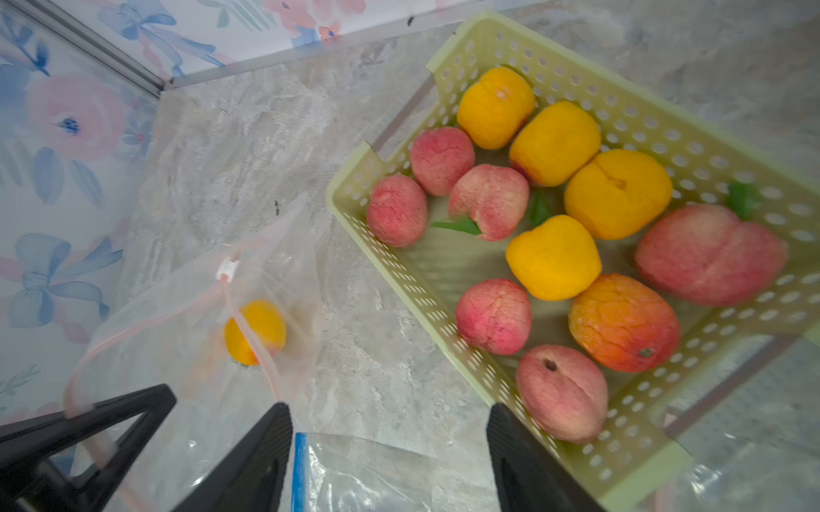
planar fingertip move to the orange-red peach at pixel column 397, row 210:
0.003 meters right, 0.001 meters up.
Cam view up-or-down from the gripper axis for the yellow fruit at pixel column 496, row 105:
Up.
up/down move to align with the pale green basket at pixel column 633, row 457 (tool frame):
0.088 meters down.
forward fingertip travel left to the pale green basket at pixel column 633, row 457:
0.041 meters.
